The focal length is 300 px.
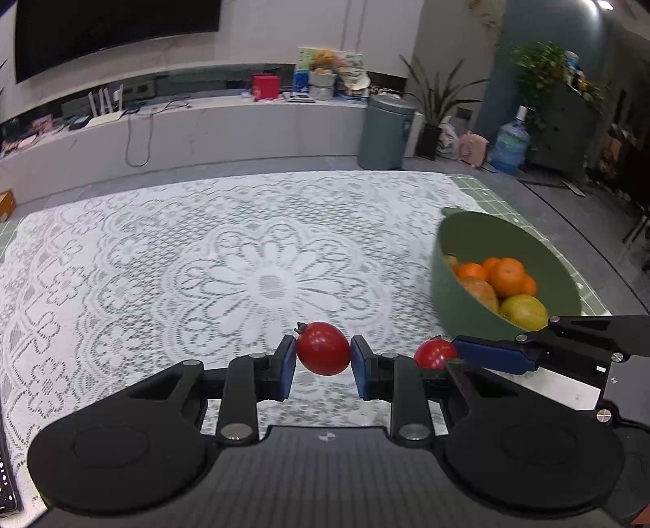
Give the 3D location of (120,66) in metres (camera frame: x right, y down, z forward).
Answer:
(-1.093, -1.090, 1.057)

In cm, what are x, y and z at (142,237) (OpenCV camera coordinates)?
(-25.2, -4.4, 36.2)

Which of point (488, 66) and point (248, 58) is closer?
point (248, 58)

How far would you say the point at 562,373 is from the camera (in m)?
0.123

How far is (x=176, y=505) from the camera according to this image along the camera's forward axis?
1.46 inches

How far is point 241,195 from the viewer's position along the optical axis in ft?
1.511

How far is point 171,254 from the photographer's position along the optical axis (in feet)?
1.132

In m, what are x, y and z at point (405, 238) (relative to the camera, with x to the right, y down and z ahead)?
(0.116, -0.046, 0.431)

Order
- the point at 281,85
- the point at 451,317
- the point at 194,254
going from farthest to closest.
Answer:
the point at 281,85 > the point at 194,254 > the point at 451,317

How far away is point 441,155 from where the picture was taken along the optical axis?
196.1 centimetres

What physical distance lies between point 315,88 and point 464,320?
5.368ft

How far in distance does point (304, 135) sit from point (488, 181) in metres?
1.278

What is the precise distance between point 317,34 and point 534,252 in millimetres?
1679

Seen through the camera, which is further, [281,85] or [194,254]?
[281,85]

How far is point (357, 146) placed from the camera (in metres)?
1.660

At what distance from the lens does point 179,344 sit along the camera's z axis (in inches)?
10.21

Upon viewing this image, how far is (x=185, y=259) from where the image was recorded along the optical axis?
1.125ft

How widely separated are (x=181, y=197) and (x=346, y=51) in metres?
1.589

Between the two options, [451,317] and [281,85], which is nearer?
[451,317]

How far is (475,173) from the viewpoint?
188.4 centimetres

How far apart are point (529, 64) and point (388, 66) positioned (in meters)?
1.332

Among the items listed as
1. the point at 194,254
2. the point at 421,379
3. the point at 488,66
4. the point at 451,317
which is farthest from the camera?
the point at 488,66

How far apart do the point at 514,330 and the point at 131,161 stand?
5.431 ft
